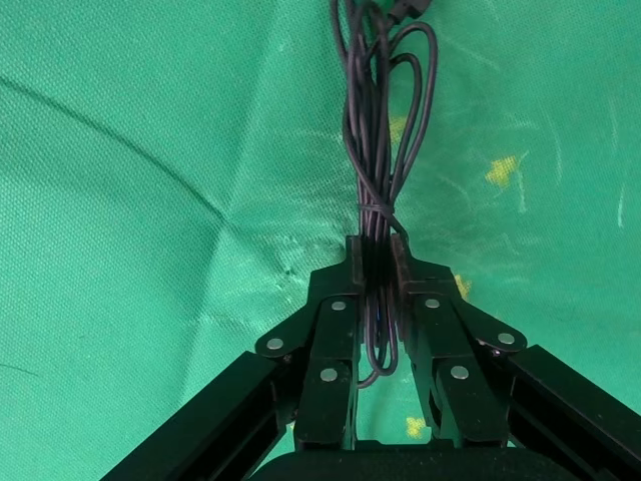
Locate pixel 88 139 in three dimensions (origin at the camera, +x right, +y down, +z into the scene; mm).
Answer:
(-88, -38, 172)

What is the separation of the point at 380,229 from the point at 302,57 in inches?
2.98

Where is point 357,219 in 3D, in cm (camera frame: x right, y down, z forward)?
(1.6, -0.9, 19.3)

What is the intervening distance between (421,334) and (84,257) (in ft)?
0.478

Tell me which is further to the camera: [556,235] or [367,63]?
[556,235]

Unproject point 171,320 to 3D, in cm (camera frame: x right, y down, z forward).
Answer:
(-6.5, 3.5, 19.7)

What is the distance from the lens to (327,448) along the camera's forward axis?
0.073 metres

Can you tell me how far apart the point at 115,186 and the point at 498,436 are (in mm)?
163

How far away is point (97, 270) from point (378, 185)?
122 mm

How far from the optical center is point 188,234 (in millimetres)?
187

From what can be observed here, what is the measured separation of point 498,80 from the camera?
184 millimetres

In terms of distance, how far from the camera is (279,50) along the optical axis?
171 mm

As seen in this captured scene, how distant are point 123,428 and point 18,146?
13.1 centimetres

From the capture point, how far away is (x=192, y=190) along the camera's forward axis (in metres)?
0.182

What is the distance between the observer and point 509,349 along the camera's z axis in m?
0.095

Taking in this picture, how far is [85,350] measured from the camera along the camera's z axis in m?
0.196

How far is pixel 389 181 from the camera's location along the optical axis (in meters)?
0.154

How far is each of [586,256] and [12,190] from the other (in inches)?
10.19

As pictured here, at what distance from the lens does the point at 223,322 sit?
7.87 inches

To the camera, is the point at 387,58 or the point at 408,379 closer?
the point at 387,58
